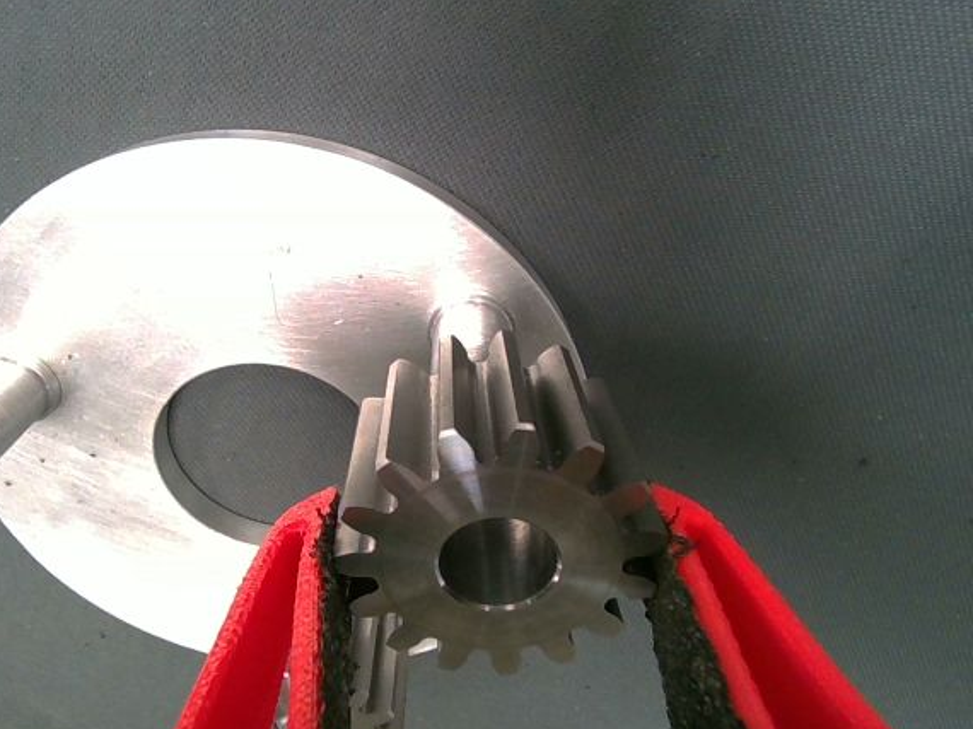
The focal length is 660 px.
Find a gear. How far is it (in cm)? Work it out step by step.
Location: (497, 554)
Edge pixels: (411, 363), (551, 657)
Span in pixels = sqrt((551 - 411)^2 + (657 - 363)^2) = 326 px
Actual span ≈ 4.5 cm
Distance = focal length * actual span / span in pixels = 660 * 4.5 / 326 = 9.1 cm
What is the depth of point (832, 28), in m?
0.10
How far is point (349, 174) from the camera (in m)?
0.11
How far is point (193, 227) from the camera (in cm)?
11.5
